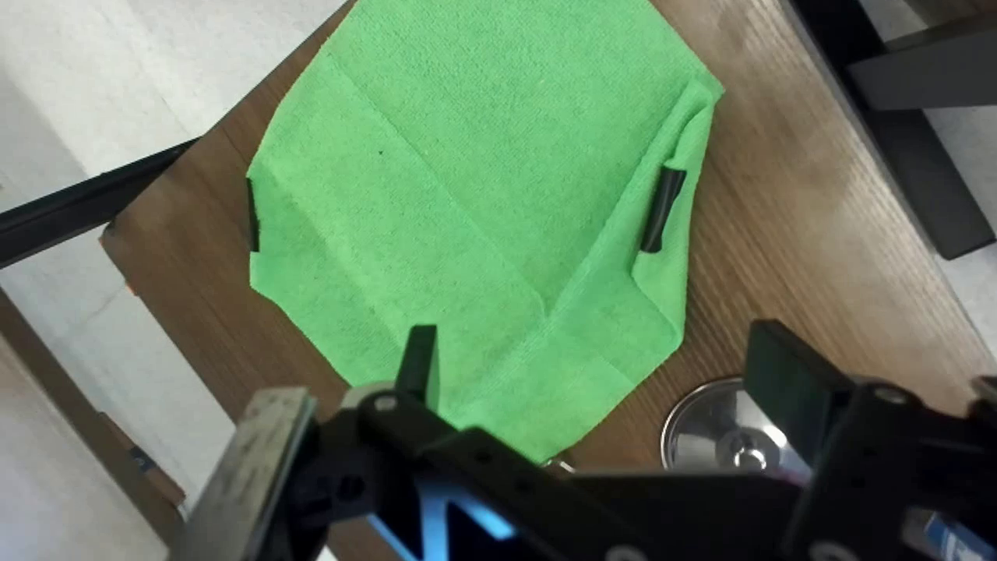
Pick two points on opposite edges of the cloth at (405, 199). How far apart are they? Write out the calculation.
True span ≈ 27.8 cm
Edge pixels: (247, 174), (688, 246)
Span in pixels = √((688 − 247)² + (246 − 174)²) = 447 px
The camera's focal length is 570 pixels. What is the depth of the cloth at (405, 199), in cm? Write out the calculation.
Depth = focal length × true span ÷ span in pixels = 570 × 27.8 ÷ 447 = 35.4 cm
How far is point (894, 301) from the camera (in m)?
0.313
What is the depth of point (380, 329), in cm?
37.5
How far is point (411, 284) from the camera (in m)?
0.361
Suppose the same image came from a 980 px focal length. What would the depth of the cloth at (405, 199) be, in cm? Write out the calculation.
Depth = focal length × true span ÷ span in pixels = 980 × 27.8 ÷ 447 = 60.9 cm
